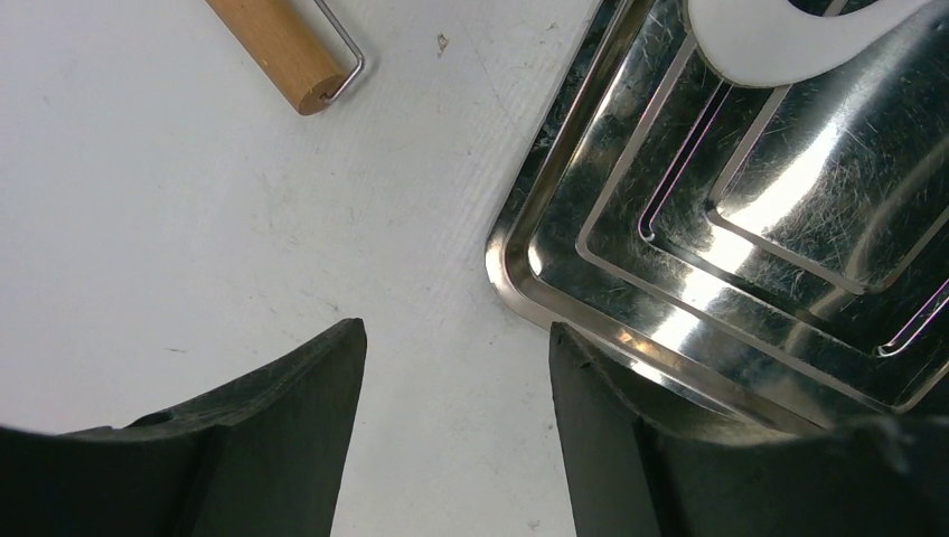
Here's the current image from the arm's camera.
In the photo, does the wooden rolling pin appear to the left of the hand?
1: Yes 2: No
1: Yes
How far in front of the tool tip does the metal tray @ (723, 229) sit along the tool axis, ignoring sideways offset?
1: 0.272 m 2: 0.149 m 3: 0.081 m
3: 0.081 m
How much more forward travel do the fingers need to be level with the wooden rolling pin?
1: 0.152 m 2: 0.219 m
1: 0.152 m
From the wrist camera view, is the metal tray on the gripper's left side?
1: No 2: Yes
1: No
